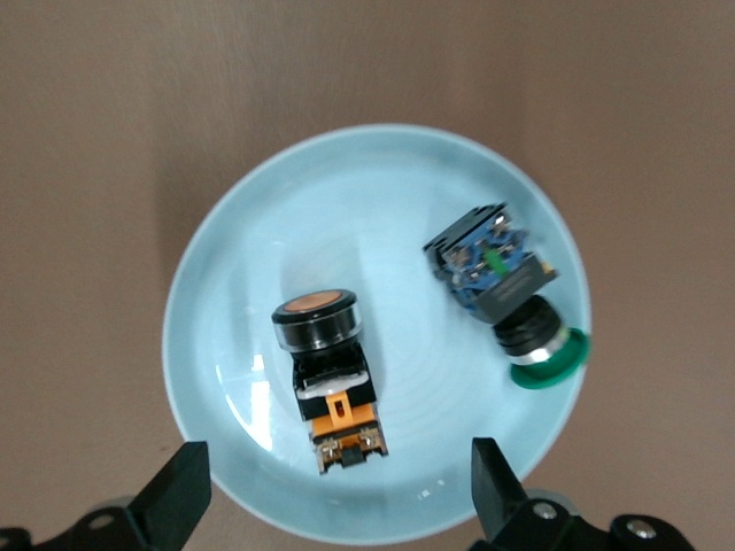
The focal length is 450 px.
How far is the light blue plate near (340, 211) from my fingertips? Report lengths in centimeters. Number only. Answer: 9.6
